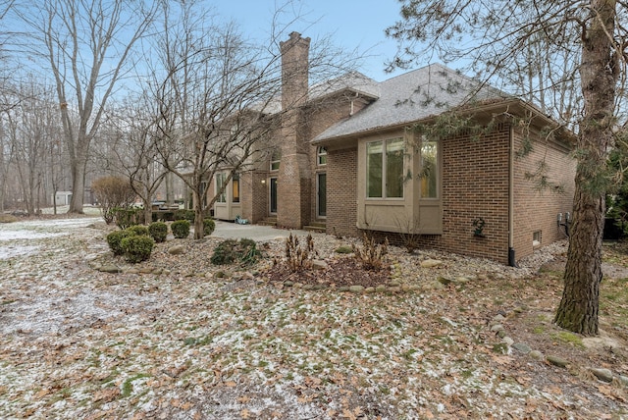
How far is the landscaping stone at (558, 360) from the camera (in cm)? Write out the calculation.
Edges: (545, 357), (567, 365)
Physical span ≈ 22.5 cm
Span in the image = √((567 − 545)² + (365 − 357)²) = 23 px
Focal length ≈ 310 px
Distance = focal length × physical span / span in the image = 310 × 22.5 / 23 = 303.3 cm
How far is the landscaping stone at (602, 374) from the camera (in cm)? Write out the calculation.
Edges: (589, 369), (613, 375)
Physical span ≈ 22.1 cm
Span in the image = √((613 − 589)² + (375 − 369)²) = 25 px
Distance = focal length × physical span / span in the image = 310 × 22.1 / 25 = 274.0 cm
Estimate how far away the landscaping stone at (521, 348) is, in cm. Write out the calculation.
Edges: (513, 342), (529, 352)
Physical span ≈ 20.0 cm
Span in the image = √((529 − 513)² + (352 − 342)²) = 19 px
Distance = focal length × physical span / span in the image = 310 × 20.0 / 19 = 326.3 cm
